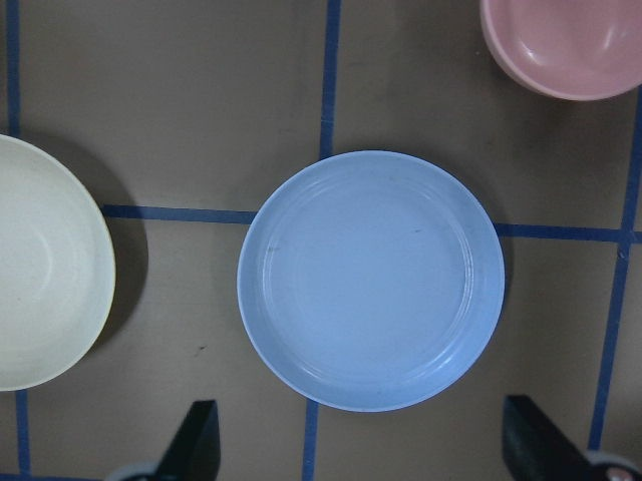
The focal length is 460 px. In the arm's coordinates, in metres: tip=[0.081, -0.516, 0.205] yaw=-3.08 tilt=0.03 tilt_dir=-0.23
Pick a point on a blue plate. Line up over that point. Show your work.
Blue plate: at (371, 280)
Going straight down, the gripper lands at: (346, 292)
Error right in the image ≈ 0.020 m
Error up in the image ≈ 0.010 m
Image right, in the arm's axes = (cos(yaw), sin(yaw)) = (cos(-3.08), sin(-3.08)) = (-0.998, -0.062)
Image up, in the arm's axes = (-sin(yaw), cos(yaw)) = (0.062, -0.998)
Move = error right × image right + error up × image up = 0.020 × (-0.998, -0.062) + 0.010 × (0.062, -0.998) = (-0.019, -0.011) m
Goal = tip + move = (0.081, -0.516) + (-0.019, -0.011) = (0.062, -0.527) m
Distance to move = √((-0.019)² + (-0.011)²) = 0.022 m
Already lined up (within 0.02 m)? 0.022 ≥ 0.02, so no
